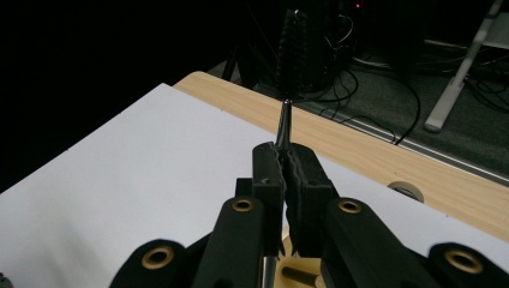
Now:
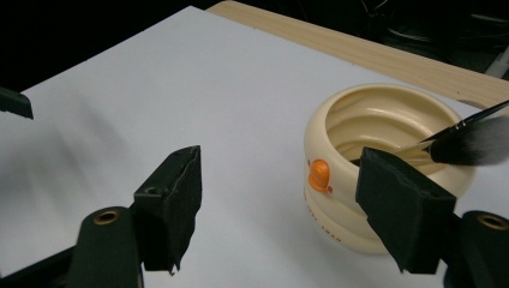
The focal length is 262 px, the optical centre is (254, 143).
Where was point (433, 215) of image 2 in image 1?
on the gripper
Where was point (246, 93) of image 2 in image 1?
[216, 186]
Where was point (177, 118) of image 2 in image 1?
[155, 216]
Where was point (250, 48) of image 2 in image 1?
[218, 134]
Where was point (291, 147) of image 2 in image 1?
hidden
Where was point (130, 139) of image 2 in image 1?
[114, 242]
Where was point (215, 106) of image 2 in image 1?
[189, 201]
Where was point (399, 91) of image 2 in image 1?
hidden
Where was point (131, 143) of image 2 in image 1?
[115, 246]
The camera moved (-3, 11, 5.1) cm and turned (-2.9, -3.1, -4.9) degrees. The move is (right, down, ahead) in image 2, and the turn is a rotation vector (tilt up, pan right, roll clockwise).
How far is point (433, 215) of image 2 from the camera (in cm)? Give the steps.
In image 1: it moves with the camera, so can't triangulate
Depth by eye ≈ 6.5 cm
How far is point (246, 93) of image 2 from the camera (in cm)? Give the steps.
In image 1: (216, 186)
Lens distortion: small
Corrected for the turn = (216, 186) rotated by (2.9, 3.1, 4.9) degrees = (228, 170)
Disparity in y = 170 − 93 = 77 px
Pixels from centre = 170 − 143 = 27 px
Depth = (focal length × move down − pixels from centre × move ahead) / disparity = (262 × 11 − 27 × 5.1) / 77 = (2882 − 137.7) / 77 = 2744.3 / 77 = 35.6 cm
